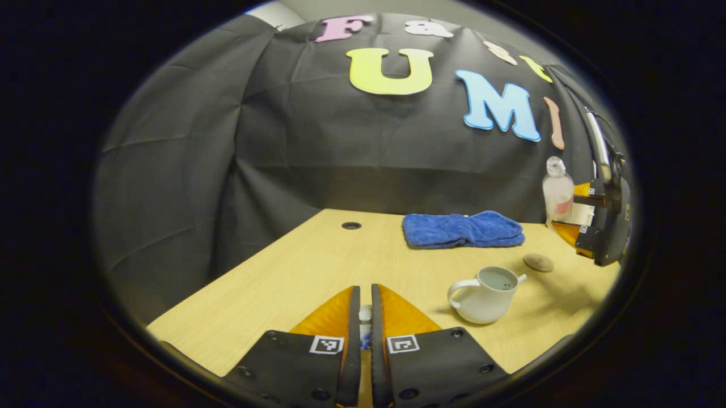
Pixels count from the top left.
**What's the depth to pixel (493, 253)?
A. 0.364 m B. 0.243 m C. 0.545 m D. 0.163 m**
A.

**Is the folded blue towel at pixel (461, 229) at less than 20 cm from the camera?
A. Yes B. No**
B.

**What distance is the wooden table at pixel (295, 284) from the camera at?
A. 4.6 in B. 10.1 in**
B.

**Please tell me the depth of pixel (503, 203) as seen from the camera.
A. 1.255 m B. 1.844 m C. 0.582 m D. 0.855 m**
C.

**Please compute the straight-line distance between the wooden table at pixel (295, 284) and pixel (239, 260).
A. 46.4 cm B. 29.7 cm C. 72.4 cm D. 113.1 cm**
C.

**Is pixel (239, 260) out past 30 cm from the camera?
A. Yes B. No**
A.

